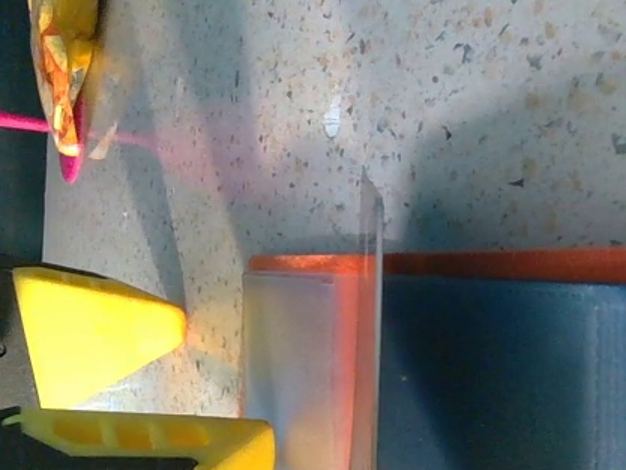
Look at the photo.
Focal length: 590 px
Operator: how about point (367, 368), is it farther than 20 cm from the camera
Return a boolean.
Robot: False
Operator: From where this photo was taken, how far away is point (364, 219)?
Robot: 13.7 cm.
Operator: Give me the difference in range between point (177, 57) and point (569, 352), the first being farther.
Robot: 17.8 cm.
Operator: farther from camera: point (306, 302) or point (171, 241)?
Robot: Point (171, 241).
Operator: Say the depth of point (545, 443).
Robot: 8.4 cm.
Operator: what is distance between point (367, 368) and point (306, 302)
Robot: 3.7 cm.
